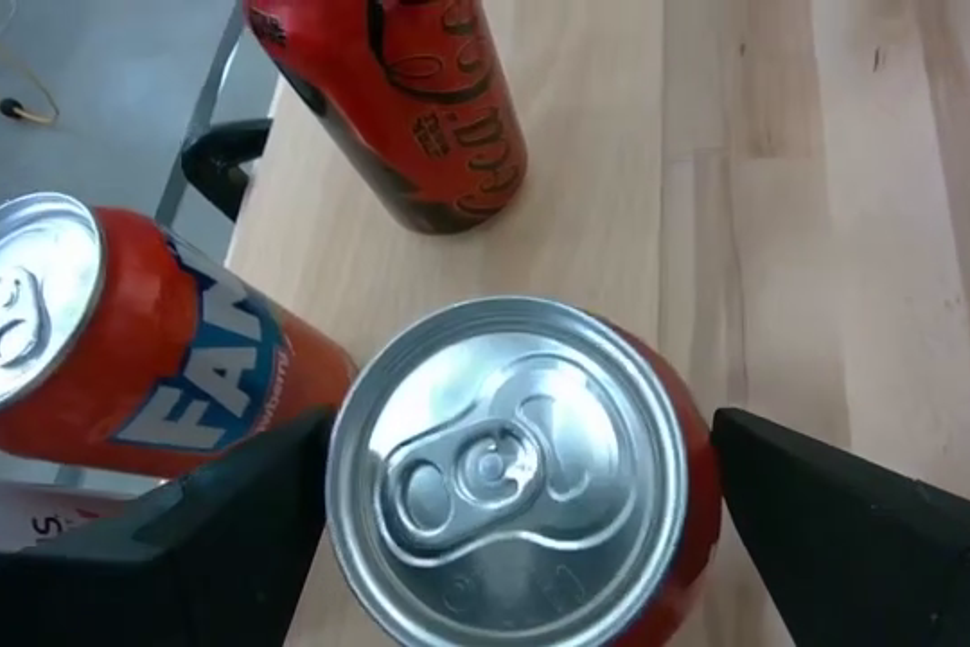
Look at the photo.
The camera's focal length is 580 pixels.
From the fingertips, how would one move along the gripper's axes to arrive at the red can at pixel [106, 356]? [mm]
left by 89 mm; up by 7 mm; forward by 18 mm
